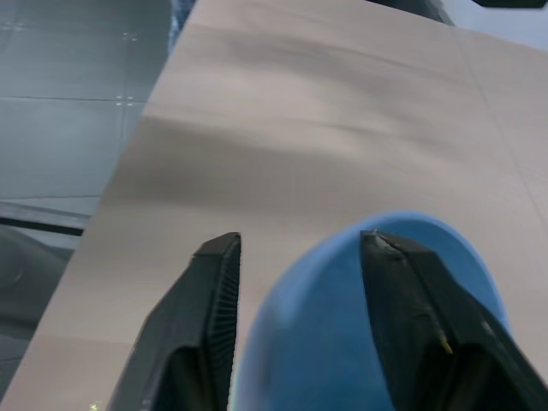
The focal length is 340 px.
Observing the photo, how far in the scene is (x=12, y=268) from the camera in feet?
1.103

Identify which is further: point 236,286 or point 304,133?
point 304,133

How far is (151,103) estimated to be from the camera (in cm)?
30.7

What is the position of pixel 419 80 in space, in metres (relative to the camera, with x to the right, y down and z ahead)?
(0.197, -0.164, 0.441)

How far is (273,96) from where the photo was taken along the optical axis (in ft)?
1.142

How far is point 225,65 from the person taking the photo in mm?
362

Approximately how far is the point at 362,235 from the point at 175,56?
12.78 inches

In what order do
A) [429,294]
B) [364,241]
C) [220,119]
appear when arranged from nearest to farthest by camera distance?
[429,294]
[364,241]
[220,119]

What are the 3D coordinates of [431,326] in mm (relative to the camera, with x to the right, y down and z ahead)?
(29, 22, 60)

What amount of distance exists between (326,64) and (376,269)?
1.228ft

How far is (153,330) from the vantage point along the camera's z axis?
62 millimetres

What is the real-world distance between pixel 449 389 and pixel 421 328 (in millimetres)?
12

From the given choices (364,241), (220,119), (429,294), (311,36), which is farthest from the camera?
(311,36)

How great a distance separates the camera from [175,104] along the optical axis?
1.026ft

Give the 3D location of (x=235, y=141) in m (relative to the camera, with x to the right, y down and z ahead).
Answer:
(-0.031, -0.057, 0.300)

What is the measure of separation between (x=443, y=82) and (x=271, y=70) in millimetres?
248

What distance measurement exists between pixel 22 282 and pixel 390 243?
1.271ft

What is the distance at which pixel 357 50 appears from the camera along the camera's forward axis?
444mm

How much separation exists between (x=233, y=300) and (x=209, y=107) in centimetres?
27.2

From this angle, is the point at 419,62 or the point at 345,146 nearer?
the point at 345,146

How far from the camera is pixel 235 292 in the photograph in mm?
80

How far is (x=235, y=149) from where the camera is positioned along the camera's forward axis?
0.294 meters

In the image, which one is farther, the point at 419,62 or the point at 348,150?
the point at 419,62
